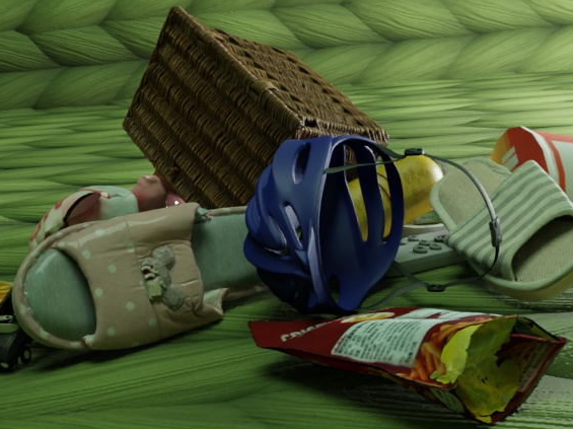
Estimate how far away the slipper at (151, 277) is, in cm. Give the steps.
Edge pixels: (12, 307), (246, 257)
Physical span parallel to the image plane ≈ 20.5 cm
Apparent span = √((246 - 12)² + (307 - 257)²) = 239 px
Focal length ≈ 930 px
Distance from the camera = focal length · physical span / apparent span = 930 · 20.5 / 239 = 79.8 cm
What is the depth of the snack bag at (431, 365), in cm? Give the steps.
Edge pixels: (252, 320), (515, 410)
Physical span parallel to the image plane ≈ 19.7 cm
Apparent span = √((515 - 252)² + (410 - 320)²) = 278 px
Distance from the camera = focal length · physical span / apparent span = 930 · 19.7 / 278 = 65.9 cm
